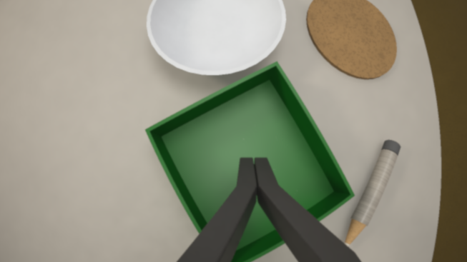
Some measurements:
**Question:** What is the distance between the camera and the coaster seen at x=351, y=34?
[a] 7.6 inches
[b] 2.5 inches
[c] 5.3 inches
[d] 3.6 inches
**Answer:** a

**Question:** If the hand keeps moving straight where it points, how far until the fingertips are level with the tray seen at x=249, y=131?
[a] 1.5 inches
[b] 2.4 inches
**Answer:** a

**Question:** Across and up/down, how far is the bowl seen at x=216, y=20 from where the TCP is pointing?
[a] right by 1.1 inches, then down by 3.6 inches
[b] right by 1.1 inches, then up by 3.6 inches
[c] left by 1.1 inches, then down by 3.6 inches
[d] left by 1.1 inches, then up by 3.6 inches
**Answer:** d

